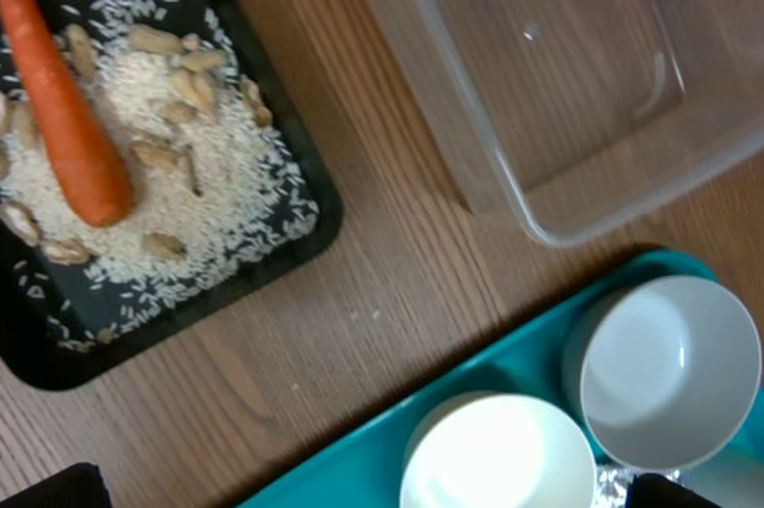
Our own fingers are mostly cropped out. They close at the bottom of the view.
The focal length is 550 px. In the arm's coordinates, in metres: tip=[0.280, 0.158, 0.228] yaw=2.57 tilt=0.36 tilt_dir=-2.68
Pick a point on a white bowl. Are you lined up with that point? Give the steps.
White bowl: pixel (661, 358)
Where the gripper would land: (292, 299)
Gap right in the picture ~ 0.244 m
Gap up in the picture ~ -0.043 m
Picture right, in the arm's axes = (cos(yaw), sin(yaw)) = (cos(2.57), sin(2.57)) = (-0.841, 0.541)
Picture up, in the arm's axes = (-sin(yaw), cos(yaw)) = (-0.541, -0.841)
Move = gap right * picture right + gap up * picture up = 0.244 * (-0.841, 0.541) + (-0.043) * (-0.541, -0.841) = (-0.182, 0.168) m
New position = tip + move = (0.280, 0.158) + (-0.182, 0.168) = (0.098, 0.326) m
Distance to move = sqrt((-0.182)**2 + 0.168**2) = 0.248 m
Lined up (within 0.02 m)? 0.248 >= 0.02, so no
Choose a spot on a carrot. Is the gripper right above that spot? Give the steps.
Carrot: pixel (86, 159)
Where the gripper would land: (292, 299)
Gap right in the picture ~ -0.100 m
Gap up in the picture ~ 0.076 m
Picture right, in the arm's axes = (cos(yaw), sin(yaw)) = (cos(2.57), sin(2.57)) = (-0.841, 0.541)
Picture up, in the arm's axes = (-sin(yaw), cos(yaw)) = (-0.541, -0.841)
Move = gap right * picture right + gap up * picture up = -0.100 * (-0.841, 0.541) + 0.076 * (-0.541, -0.841) = (0.043, -0.118) m
New position = tip + move = (0.280, 0.158) + (0.043, -0.118) = (0.323, 0.040) m
Distance to move = sqrt(0.043**2 + (-0.118)**2) = 0.126 m
Lined up (within 0.02 m)? 0.126 >= 0.02, so no
